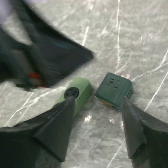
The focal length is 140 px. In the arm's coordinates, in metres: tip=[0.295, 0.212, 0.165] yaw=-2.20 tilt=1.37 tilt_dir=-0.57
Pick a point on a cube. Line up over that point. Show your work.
Cube: at (114, 89)
Spot straight below the gripper: (124, 126)
Gap right in the picture ≈ -0.004 m
Gap up in the picture ≈ 0.059 m
Picture right, in the arm's axes = (cos(yaw), sin(yaw)) = (cos(-2.20), sin(-2.20)) = (-0.589, -0.808)
Picture up, in the arm's axes = (-sin(yaw), cos(yaw)) = (0.808, -0.589)
Move = gap right × picture right + gap up × picture up = -0.004 × (-0.589, -0.808) + 0.059 × (0.808, -0.589) = (0.050, -0.032) m
Goal = tip + move = (0.295, 0.212) + (0.050, -0.032) = (0.345, 0.180) m
Length of the move = √(0.050² + (-0.032)²) = 0.059 m
Lined up to begin with (within 0.02 m)? 0.059 ≥ 0.02, so no
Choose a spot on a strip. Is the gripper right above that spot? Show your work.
Strip: at (72, 92)
Spot straight below the gripper: (124, 126)
Gap right in the picture ≈ -0.107 m
Gap up in the picture ≈ 0.073 m
Picture right, in the arm's axes = (cos(yaw), sin(yaw)) = (cos(-2.20), sin(-2.20)) = (-0.589, -0.808)
Picture up, in the arm's axes = (-sin(yaw), cos(yaw)) = (0.808, -0.589)
Move = gap right × picture right + gap up × picture up = -0.107 × (-0.589, -0.808) + 0.073 × (0.808, -0.589) = (0.122, 0.043) m
Goal = tip + move = (0.295, 0.212) + (0.122, 0.043) = (0.417, 0.255) m
Length of the move = √(0.122² + 0.043²) = 0.129 m
Lined up (within 0.02 m)? 0.129 ≥ 0.02, so no
